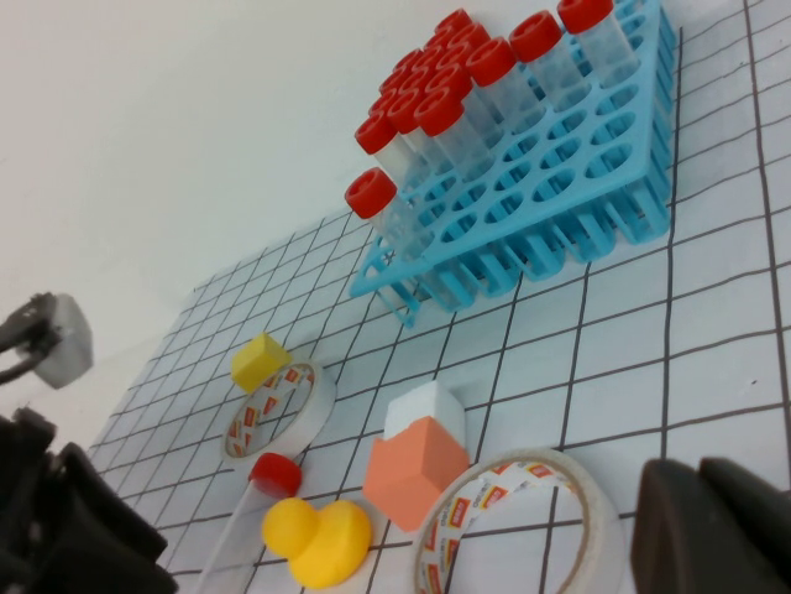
Query: Suppose the yellow block at (x=260, y=360) is to be moved into the tape roll's column of the photo. Is the needed shift toward the right?
Result: Yes
Query: Which way would a fan aimed from the tape roll at the yellow block at (x=260, y=360) push the air, left or right as seen by the camera?
Result: Left
Query: If someone denied that the yellow block at (x=260, y=360) is farther from the camera than the tape roll, would they be wrong or right?
Result: Wrong
